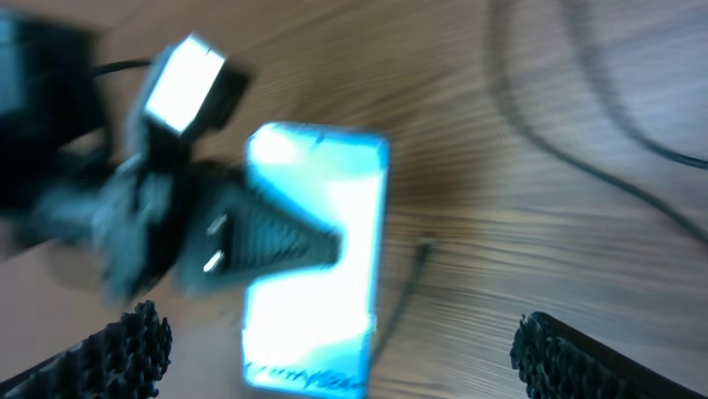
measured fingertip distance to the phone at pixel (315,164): 110 mm
